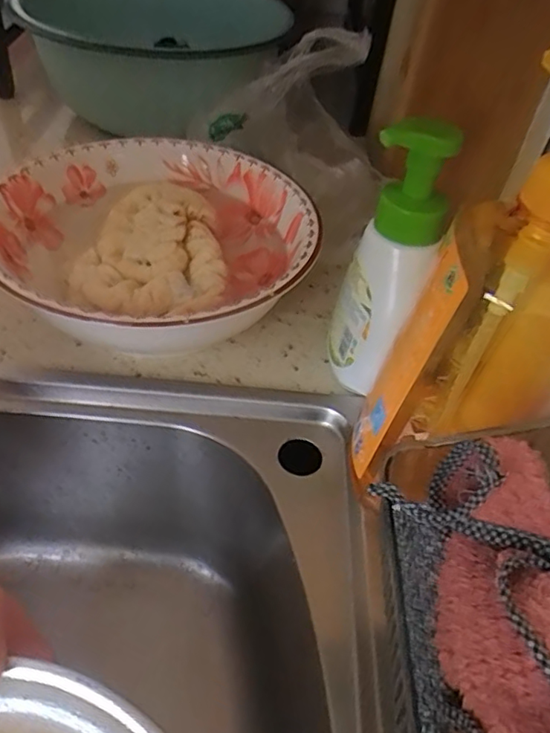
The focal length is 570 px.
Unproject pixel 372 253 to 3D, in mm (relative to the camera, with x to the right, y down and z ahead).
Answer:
(65, -75, 379)

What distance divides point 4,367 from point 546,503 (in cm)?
37.9

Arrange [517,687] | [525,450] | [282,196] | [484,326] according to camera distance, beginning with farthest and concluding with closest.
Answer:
1. [282,196]
2. [484,326]
3. [525,450]
4. [517,687]

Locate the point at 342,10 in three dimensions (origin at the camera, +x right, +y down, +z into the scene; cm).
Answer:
(10.7, -56.6, 90.6)

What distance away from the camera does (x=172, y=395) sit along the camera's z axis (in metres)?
0.420

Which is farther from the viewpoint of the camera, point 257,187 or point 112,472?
point 257,187

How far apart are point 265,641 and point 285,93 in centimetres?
49.9

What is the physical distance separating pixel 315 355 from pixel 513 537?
10.32 inches

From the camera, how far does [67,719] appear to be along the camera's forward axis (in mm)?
270

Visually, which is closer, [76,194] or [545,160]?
[545,160]

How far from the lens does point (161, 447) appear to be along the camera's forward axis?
1.414 ft

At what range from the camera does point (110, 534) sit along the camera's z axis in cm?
50.9

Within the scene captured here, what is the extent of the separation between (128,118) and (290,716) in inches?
24.81

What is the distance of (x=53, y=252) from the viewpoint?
0.467 meters

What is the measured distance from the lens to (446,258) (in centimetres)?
27.4

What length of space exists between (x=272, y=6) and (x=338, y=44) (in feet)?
0.664

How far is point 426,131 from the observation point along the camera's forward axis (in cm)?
32.1

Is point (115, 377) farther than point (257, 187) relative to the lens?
No

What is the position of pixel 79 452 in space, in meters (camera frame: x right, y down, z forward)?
(-0.152, 0.066, 0.441)

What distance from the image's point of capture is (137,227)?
46.3 centimetres

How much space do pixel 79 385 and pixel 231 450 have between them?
12.5 cm

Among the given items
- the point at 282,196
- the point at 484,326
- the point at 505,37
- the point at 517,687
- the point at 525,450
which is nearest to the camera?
the point at 517,687

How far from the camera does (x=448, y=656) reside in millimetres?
206
